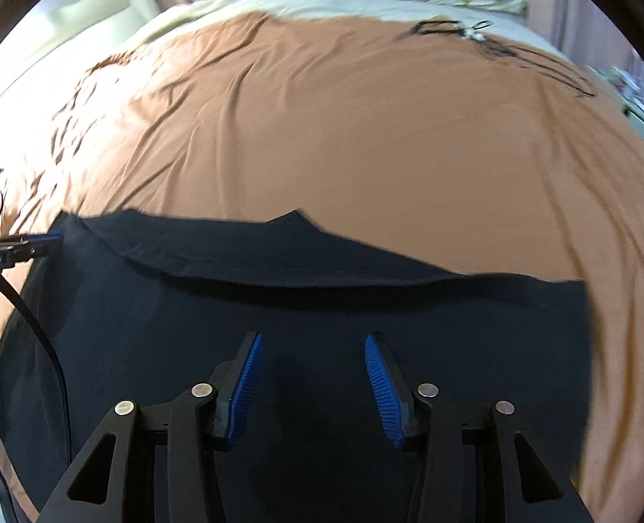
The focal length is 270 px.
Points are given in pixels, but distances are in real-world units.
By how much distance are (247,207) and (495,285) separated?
0.195 metres

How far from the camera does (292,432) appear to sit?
0.473 ft

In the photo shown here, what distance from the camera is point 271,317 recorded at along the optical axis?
0.180 metres

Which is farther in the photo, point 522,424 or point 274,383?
point 274,383

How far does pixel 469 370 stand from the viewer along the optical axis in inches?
5.69

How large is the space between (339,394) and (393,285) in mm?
74

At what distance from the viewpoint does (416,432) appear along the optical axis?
2.65 inches

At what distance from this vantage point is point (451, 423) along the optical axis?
2.51 inches

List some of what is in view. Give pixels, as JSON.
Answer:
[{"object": "orange sheet", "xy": [362, 125]}]

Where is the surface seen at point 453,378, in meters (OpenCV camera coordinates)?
(0.077, 0.067, 0.143)

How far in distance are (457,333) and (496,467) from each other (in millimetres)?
115

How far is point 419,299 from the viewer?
169 millimetres

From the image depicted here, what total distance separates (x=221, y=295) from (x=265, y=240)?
0.170 ft

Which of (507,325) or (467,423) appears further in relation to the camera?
(507,325)

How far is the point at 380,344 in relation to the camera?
11.7 cm

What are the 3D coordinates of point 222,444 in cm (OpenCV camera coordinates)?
(-2.8, 5.2, 6.5)

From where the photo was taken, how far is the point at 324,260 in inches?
7.53

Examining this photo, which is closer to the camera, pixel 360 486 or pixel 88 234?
pixel 360 486
